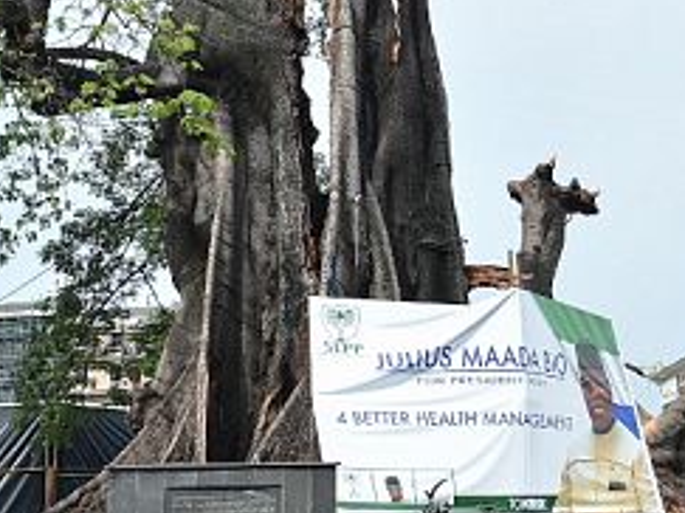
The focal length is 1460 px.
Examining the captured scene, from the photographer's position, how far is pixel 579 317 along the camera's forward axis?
1757 centimetres

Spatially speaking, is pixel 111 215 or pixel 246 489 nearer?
pixel 246 489

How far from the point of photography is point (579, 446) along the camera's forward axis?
53.2ft

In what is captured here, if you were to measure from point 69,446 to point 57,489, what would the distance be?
189 centimetres

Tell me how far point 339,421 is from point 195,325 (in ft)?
10.5

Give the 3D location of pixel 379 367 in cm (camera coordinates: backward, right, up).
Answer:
(-1498, 38, -113)

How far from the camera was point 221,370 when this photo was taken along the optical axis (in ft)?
53.4

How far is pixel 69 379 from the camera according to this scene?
28.5m

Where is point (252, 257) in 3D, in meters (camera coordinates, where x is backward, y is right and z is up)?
(-17.06, -1.03, -0.01)

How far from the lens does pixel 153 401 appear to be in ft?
58.3

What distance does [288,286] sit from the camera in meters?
17.1

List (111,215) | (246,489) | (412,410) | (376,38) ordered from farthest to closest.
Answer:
(111,215) → (376,38) → (412,410) → (246,489)

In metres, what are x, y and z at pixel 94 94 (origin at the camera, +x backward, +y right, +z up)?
(-14.69, -2.46, 1.62)

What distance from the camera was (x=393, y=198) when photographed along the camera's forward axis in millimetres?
19820

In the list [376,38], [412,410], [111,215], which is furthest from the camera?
[111,215]

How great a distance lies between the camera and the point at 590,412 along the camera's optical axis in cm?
1663

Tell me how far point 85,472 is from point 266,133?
13.7 meters

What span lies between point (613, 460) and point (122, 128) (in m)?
13.2

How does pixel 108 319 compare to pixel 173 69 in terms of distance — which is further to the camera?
pixel 108 319

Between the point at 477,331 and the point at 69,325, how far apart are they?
49.9 ft

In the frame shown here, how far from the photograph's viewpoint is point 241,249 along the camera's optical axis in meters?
17.0

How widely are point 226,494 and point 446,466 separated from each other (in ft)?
9.86
